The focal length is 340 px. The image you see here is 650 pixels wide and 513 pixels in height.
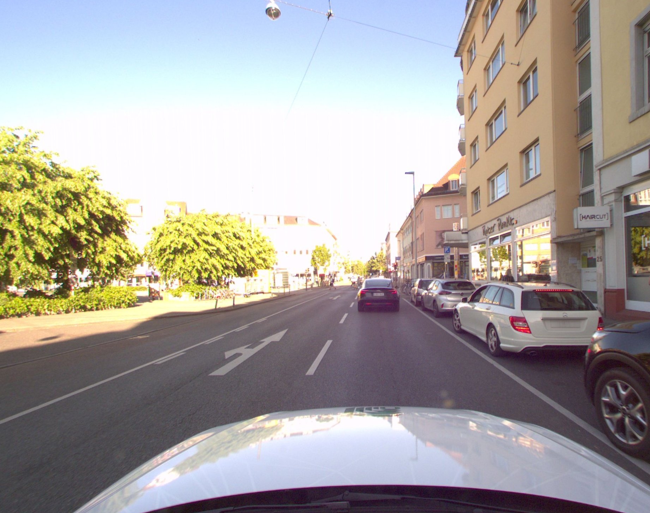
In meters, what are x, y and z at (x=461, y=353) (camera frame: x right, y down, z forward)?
(2.71, 1.89, 6.34)

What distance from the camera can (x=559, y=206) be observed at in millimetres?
11572

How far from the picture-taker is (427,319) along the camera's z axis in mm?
11478

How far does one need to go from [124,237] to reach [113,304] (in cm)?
387

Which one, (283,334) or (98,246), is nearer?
(283,334)

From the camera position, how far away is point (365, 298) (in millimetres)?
14187

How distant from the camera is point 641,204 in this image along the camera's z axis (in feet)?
28.5

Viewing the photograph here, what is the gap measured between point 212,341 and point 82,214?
1272 centimetres

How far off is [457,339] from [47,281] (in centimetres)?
1764

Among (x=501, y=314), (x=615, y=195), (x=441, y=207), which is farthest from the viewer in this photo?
(x=441, y=207)

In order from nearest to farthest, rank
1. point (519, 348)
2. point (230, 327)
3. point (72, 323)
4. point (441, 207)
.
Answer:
point (519, 348)
point (230, 327)
point (72, 323)
point (441, 207)

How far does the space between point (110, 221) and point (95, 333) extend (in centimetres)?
1021

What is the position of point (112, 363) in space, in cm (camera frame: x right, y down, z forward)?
(-407, 209, 715)

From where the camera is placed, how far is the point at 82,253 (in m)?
20.0

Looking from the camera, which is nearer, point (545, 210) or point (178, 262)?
point (545, 210)

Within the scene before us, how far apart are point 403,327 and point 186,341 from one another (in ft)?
19.6

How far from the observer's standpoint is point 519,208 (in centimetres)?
1463

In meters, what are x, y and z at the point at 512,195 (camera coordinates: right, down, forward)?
(8.93, -2.85, 15.40)

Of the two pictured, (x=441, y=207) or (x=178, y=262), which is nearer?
(x=178, y=262)

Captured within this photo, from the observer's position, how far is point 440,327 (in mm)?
9871

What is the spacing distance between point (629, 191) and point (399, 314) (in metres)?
8.35

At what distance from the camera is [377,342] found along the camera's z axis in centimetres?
784

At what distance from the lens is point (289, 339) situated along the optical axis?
28.4 feet
